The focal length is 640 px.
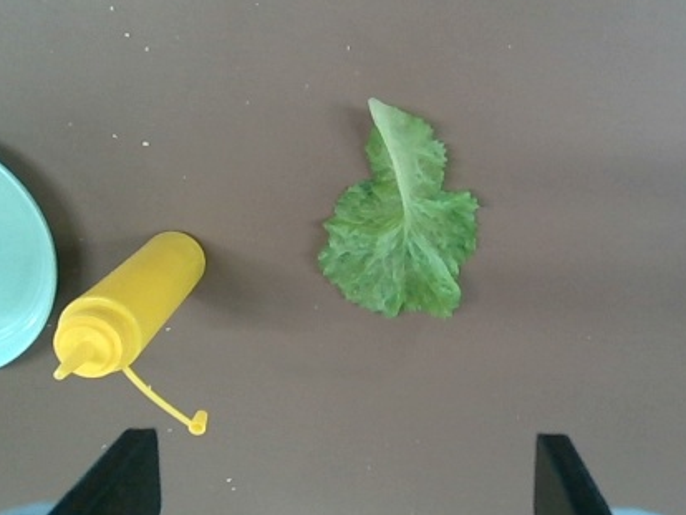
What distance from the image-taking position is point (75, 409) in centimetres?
56.0

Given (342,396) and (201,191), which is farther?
(342,396)

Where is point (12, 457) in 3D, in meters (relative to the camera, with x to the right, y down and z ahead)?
(-0.281, 0.170, 0.580)

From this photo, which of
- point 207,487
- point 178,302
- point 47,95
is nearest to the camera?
point 178,302

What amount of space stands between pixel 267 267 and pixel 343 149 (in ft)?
0.361

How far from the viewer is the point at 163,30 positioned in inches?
17.68

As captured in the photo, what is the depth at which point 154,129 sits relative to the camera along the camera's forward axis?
0.474 metres

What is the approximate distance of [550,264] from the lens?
487mm

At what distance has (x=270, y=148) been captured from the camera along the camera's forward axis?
0.472 meters

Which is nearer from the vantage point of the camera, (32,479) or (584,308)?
(584,308)

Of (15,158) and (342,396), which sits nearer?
(15,158)

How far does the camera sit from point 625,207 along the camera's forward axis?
0.468 meters

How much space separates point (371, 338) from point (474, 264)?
0.335ft

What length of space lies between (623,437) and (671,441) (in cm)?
4.2

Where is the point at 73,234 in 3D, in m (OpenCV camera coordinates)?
(-0.205, -0.019, 0.507)

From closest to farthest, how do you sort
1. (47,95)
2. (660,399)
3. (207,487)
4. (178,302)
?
(178,302) < (47,95) < (660,399) < (207,487)

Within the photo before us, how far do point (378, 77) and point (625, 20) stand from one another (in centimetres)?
17.8

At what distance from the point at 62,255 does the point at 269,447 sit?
0.230m

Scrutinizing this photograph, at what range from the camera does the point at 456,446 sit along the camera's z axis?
54.8 centimetres

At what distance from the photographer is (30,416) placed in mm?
565

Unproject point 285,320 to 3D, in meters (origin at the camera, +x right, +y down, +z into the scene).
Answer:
(-0.044, 0.049, 0.518)

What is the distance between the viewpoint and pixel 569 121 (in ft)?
1.475

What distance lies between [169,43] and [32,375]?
0.296m
